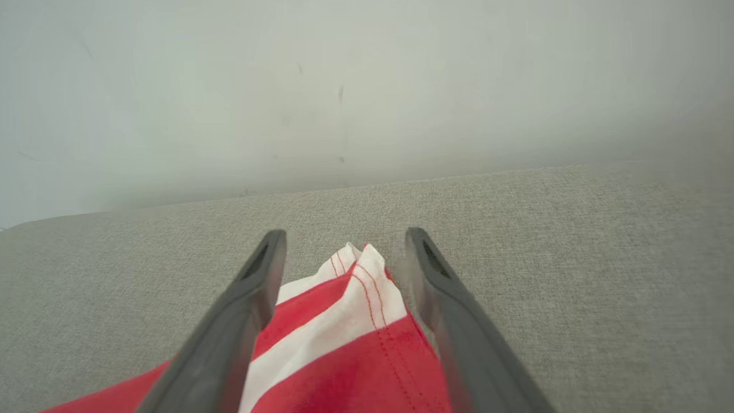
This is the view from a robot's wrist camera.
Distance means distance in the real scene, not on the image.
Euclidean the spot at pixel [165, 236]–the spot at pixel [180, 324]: 10.5 centimeters
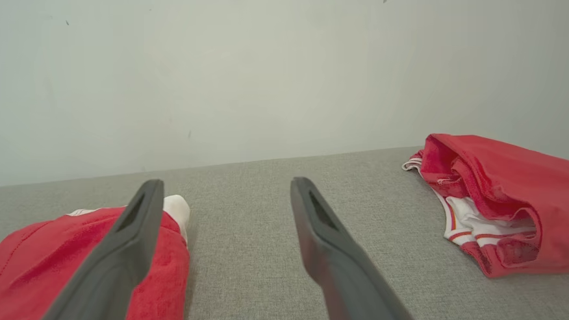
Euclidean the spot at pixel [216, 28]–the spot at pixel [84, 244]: 47.2 centimeters
